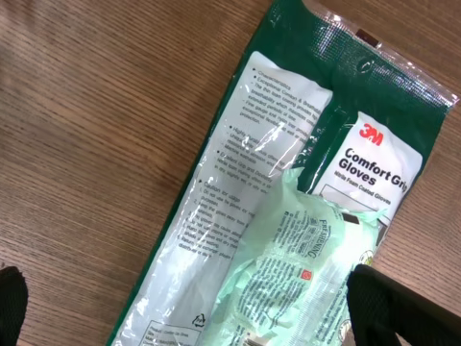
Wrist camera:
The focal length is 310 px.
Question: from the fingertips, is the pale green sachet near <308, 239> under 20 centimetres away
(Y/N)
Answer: Y.

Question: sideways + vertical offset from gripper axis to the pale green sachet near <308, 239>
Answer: Right by 5.8 centimetres and down by 2.2 centimetres.

